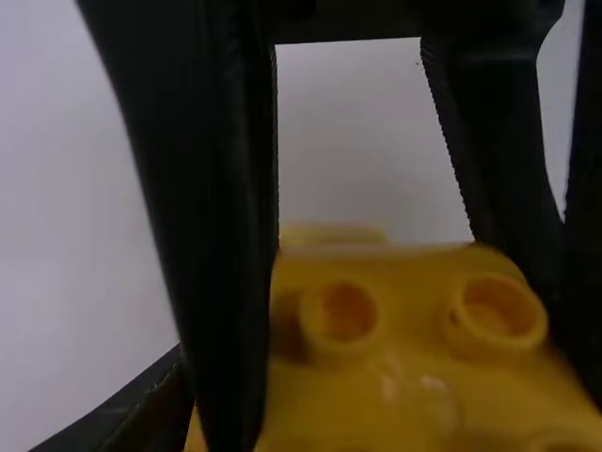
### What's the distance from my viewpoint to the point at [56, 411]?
Roughly 9.5 cm from the viewpoint.

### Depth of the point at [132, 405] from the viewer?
It's about 6.0 cm away.

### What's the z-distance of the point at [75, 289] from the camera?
Roughly 11.8 cm.

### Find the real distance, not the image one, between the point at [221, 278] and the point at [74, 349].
Looks like 9.8 cm.

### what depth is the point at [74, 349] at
About 10.5 cm.

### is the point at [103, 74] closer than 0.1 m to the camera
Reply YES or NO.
NO

